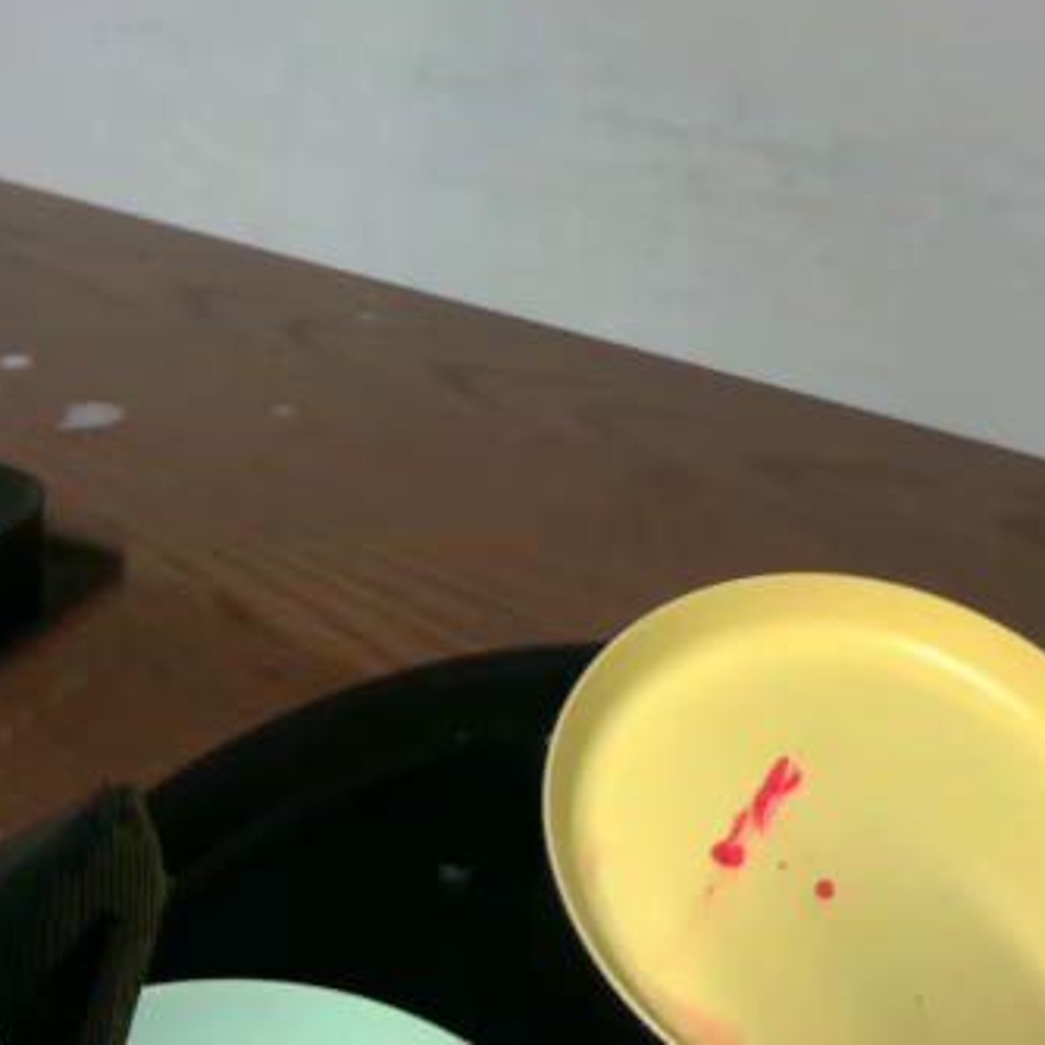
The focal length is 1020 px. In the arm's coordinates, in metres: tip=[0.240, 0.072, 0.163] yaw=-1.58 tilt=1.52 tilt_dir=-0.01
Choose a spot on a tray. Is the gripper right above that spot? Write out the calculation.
Tray: pixel (361, 780)
Spot straight below the gripper: below the picture
Error right in the picture ≈ -0.066 m
Error up in the picture ≈ 0.165 m
Picture right, in the arm's axes = (cos(yaw), sin(yaw)) = (cos(-1.58), sin(-1.58)) = (-0.009, -1.000)
Picture up, in the arm's axes = (-sin(yaw), cos(yaw)) = (1.000, -0.009)
Move = error right × picture right + error up × picture up = -0.066 × (-0.009, -1.000) + 0.165 × (1.000, -0.009) = (0.166, 0.065) m
Target = tip + move = (0.240, 0.072) + (0.166, 0.065) = (0.406, 0.137) m
Distance to move = √(0.166² + 0.065²) = 0.178 m
Lined up (within 0.02 m)? 0.178 ≥ 0.02, so no
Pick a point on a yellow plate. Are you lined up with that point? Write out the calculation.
Yellow plate: pixel (890, 830)
Spot straight below the gripper: below the picture
Error right in the picture ≈ 0.097 m
Error up in the picture ≈ 0.156 m
Picture right, in the arm's axes = (cos(yaw), sin(yaw)) = (cos(-1.58), sin(-1.58)) = (-0.009, -1.000)
Picture up, in the arm's axes = (-sin(yaw), cos(yaw)) = (1.000, -0.009)
Move = error right × picture right + error up × picture up = 0.097 × (-0.009, -1.000) + 0.156 × (1.000, -0.009) = (0.155, -0.098) m
Target = tip + move = (0.240, 0.072) + (0.155, -0.098) = (0.395, -0.026) m
Distance to move = √(0.155² + (-0.098)²) = 0.183 m
Lined up (within 0.02 m)? 0.183 ≥ 0.02, so no
